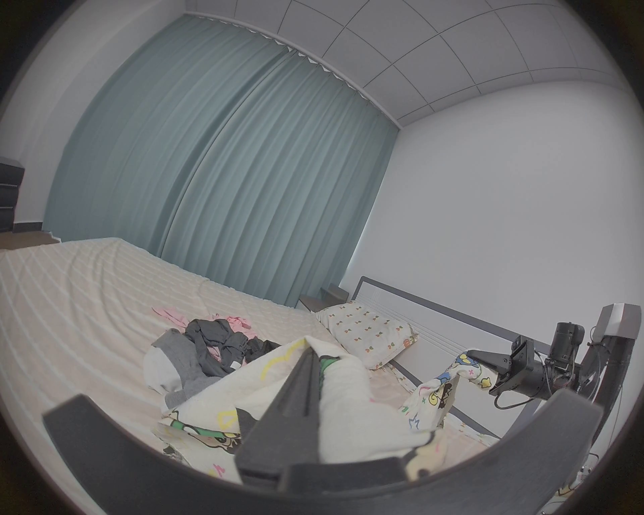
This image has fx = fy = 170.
Which would the camera see as farther away: pixel (422, 266) or pixel (328, 237)?
=> Pixel (328, 237)
How far is pixel (397, 380) away from pixel (437, 327)? A rough figure will do.
=> 0.4 m
Given pixel (397, 380) and pixel (307, 199), return the one closer to the camera.
=> Pixel (397, 380)
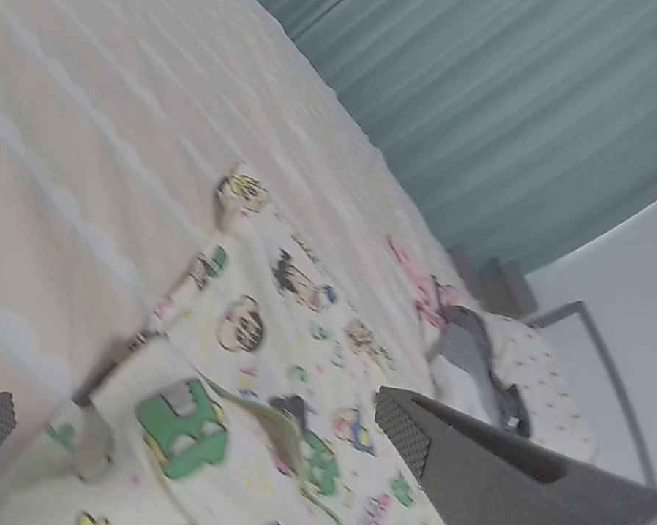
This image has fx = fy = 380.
Which would the camera see as farther away: pixel (509, 197) or pixel (284, 292)?
=> Pixel (509, 197)
How far is pixel (478, 161) away from pixel (361, 74)? A rough figure will do.
=> 0.6 m
Given pixel (478, 161) and pixel (361, 74), return the one closer to the camera.
=> Pixel (361, 74)
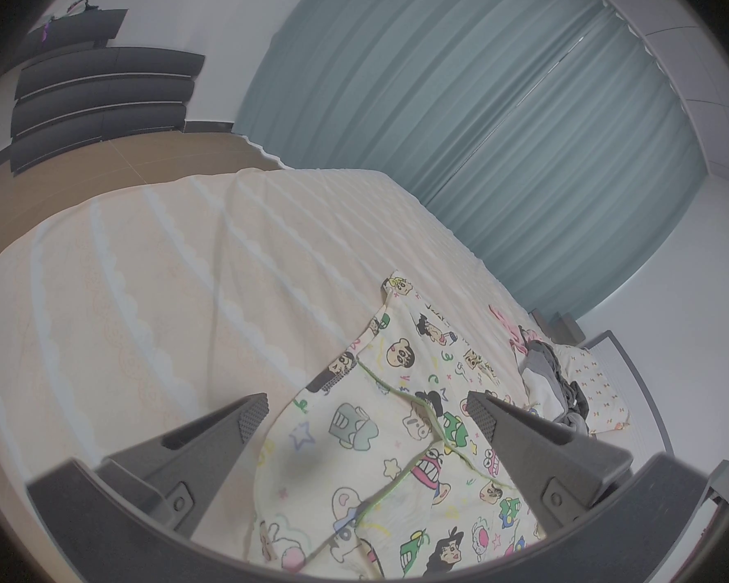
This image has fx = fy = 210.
Which would the camera see as farther away: pixel (462, 382) or pixel (176, 245)?
=> Pixel (462, 382)
How far is pixel (336, 275) away from pixel (176, 245)? A rough figure will do.
=> 0.2 m
Given pixel (419, 459) and pixel (268, 463), return the one closer to the camera.
=> Pixel (268, 463)
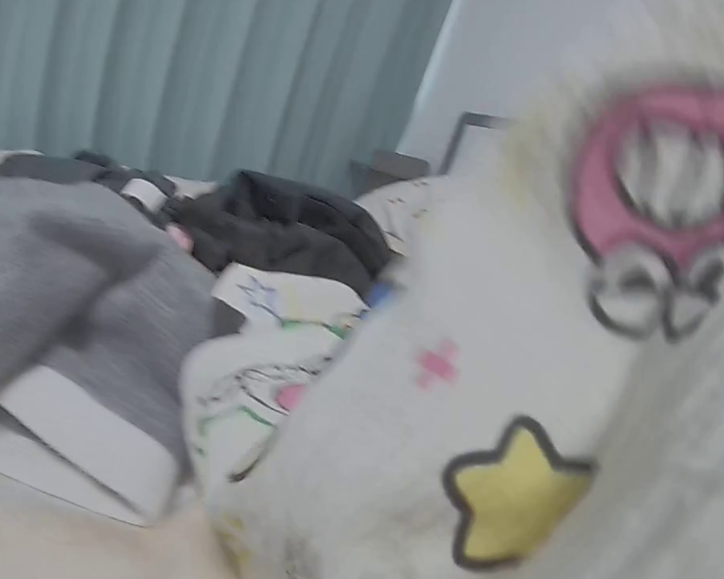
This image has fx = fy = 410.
Which would the camera see as farther away: pixel (112, 458) or pixel (154, 380)?
=> Pixel (154, 380)
How far is pixel (70, 171) away from pixel (41, 232)? A rough figure will do.
=> 0.3 m
Given pixel (41, 232) and pixel (464, 134), return the one closer to the camera.
=> Pixel (41, 232)
